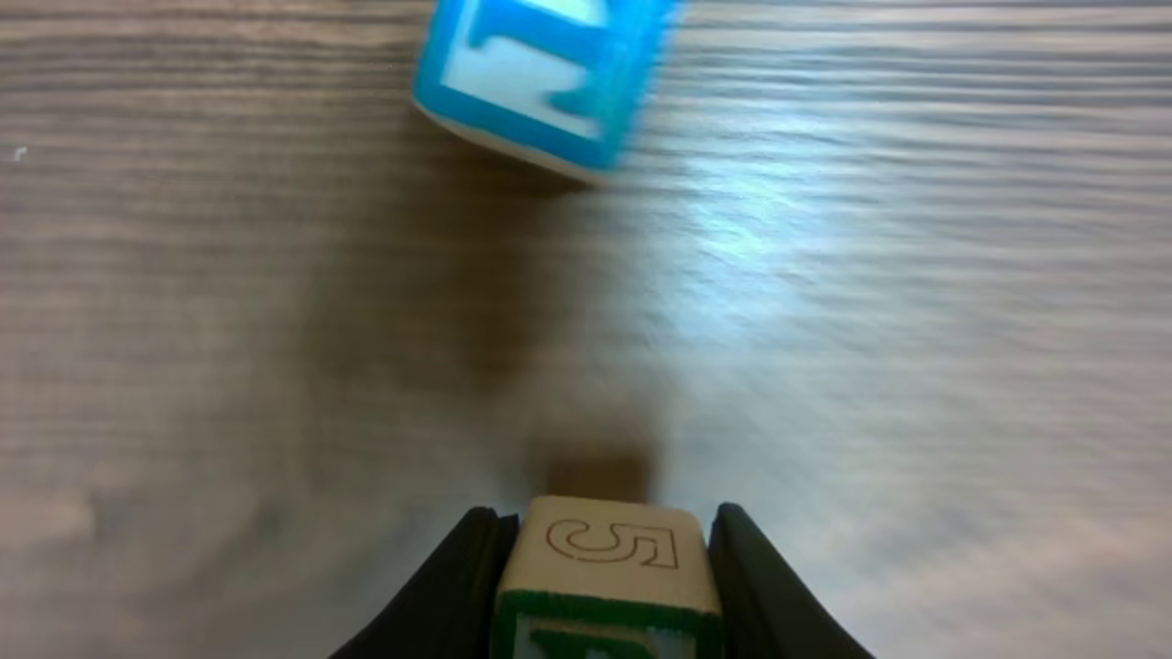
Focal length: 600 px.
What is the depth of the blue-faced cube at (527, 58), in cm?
8.4
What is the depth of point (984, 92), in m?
0.112
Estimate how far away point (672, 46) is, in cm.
11.1
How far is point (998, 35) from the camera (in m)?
0.111
